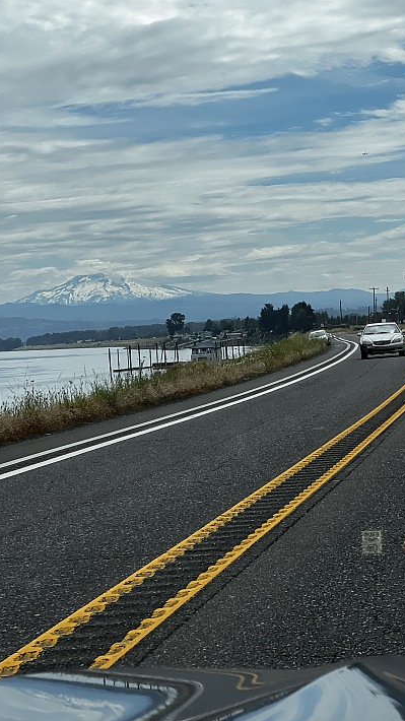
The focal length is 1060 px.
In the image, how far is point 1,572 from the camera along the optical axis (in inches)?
259

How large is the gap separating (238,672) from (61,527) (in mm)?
5534

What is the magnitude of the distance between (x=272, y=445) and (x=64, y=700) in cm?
1030

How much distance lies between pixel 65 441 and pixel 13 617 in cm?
946

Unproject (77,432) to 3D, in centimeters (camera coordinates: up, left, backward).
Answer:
(-111, 194, -1637)

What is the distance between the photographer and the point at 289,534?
7.34 meters

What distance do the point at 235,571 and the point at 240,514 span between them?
189cm

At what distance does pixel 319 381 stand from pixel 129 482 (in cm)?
1616

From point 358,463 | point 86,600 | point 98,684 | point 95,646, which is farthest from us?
point 358,463

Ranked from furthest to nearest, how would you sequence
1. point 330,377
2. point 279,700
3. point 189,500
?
point 330,377 > point 189,500 > point 279,700

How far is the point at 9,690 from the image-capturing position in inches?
104

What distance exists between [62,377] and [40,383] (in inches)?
527

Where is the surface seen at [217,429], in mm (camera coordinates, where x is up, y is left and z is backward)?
(-979, -217, -15059)

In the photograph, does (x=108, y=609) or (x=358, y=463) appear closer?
(x=108, y=609)

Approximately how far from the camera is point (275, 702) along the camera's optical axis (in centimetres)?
218

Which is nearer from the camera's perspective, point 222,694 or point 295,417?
point 222,694

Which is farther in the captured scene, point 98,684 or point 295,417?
point 295,417

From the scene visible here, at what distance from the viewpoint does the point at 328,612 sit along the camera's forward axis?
5279mm

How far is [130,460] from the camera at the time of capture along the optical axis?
39.4 ft

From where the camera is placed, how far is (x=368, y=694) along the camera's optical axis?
2125 mm

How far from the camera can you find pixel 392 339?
3916 centimetres

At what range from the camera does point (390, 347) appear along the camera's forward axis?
39.2 m

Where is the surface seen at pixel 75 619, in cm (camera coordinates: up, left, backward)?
(-132, 65, -536)
